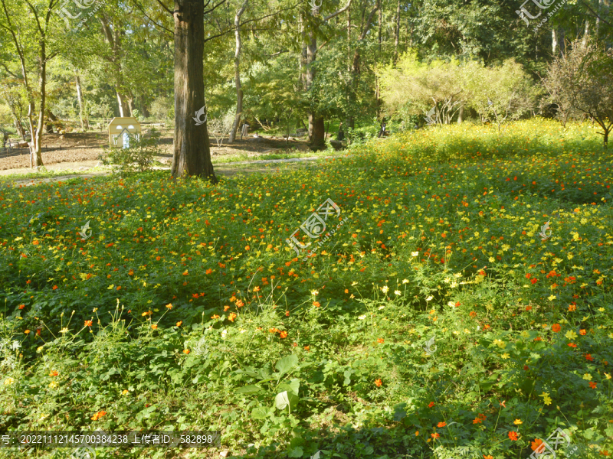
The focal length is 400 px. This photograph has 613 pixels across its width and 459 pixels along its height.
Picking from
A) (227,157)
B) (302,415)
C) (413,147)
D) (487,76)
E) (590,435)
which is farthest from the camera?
(487,76)

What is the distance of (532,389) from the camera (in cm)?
255

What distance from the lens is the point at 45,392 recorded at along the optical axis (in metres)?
2.82

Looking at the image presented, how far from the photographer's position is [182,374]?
296cm

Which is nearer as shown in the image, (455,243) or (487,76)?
(455,243)

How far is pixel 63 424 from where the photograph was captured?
104 inches

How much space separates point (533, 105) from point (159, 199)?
22725mm

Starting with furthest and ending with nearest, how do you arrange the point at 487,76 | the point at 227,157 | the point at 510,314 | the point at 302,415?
the point at 487,76, the point at 227,157, the point at 510,314, the point at 302,415

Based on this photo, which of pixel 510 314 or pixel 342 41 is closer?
pixel 510 314

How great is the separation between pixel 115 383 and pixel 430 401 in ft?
7.14

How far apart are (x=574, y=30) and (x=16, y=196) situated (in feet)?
39.7

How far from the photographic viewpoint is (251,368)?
2.91 m

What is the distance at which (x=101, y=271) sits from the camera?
416cm

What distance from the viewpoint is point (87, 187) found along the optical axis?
26.7 feet

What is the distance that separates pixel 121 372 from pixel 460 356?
8.26 ft

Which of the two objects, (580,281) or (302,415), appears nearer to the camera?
(302,415)

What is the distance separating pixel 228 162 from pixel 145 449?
42.1 ft

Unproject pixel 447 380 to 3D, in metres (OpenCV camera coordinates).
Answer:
(0.98, 1.06, 2.80)

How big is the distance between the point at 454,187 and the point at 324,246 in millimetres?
3303

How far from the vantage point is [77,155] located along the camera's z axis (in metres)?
18.0

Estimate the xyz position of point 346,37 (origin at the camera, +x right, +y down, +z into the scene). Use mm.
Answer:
(2534, -12074, 25273)

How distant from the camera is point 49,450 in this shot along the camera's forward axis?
2507mm

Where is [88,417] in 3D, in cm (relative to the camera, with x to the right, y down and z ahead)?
(-144, 124, 271)
